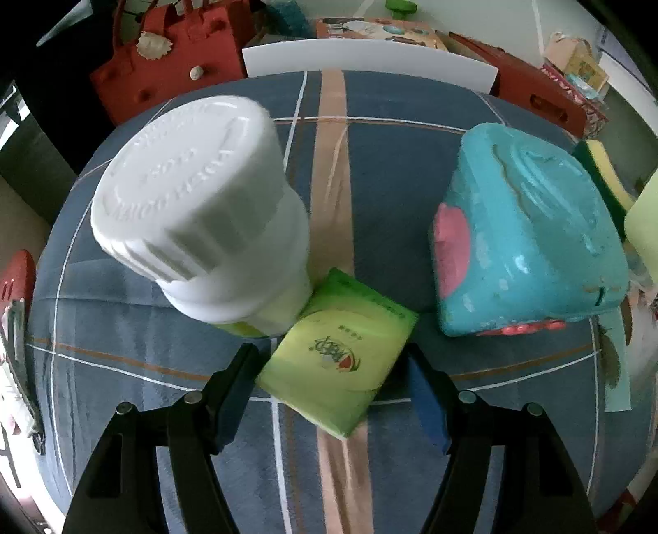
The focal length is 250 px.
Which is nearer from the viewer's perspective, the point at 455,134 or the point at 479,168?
the point at 479,168

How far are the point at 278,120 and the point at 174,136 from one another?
0.182 metres

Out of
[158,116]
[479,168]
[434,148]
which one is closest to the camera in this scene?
[479,168]

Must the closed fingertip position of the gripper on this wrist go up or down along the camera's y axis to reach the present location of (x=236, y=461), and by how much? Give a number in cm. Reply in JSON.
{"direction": "down", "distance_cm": 5.7}

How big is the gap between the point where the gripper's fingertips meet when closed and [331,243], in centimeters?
5.8

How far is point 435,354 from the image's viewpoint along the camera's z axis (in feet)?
0.391

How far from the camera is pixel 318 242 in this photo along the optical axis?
142mm

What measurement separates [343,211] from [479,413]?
0.422ft

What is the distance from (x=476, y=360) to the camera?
0.380ft

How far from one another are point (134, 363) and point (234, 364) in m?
0.088

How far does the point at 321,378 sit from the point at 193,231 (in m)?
0.075

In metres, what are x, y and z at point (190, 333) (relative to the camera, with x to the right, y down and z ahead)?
(-0.078, 0.029, 0.125)

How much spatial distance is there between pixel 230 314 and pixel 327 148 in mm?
152

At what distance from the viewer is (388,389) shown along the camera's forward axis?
11.3 cm

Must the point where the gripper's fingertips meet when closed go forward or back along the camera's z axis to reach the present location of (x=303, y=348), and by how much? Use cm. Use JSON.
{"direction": "back", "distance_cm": 3.2}

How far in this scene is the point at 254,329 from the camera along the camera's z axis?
3.97 inches

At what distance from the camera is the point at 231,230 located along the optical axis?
0.153 ft

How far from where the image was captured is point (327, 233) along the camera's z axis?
144 millimetres

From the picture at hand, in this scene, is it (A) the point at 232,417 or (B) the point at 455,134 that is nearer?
(A) the point at 232,417

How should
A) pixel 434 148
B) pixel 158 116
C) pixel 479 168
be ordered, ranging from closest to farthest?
pixel 479 168, pixel 434 148, pixel 158 116

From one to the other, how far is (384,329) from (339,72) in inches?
12.56

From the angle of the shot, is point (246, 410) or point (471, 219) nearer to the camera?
point (471, 219)

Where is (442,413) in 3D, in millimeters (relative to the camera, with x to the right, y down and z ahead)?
(37, 42, 67)

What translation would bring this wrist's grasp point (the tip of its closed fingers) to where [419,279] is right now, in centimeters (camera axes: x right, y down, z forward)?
(5.1, -3.6, 0.2)

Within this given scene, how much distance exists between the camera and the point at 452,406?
69 mm

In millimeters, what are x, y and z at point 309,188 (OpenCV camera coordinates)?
(-12, -61, 157)

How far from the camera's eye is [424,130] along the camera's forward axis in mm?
184
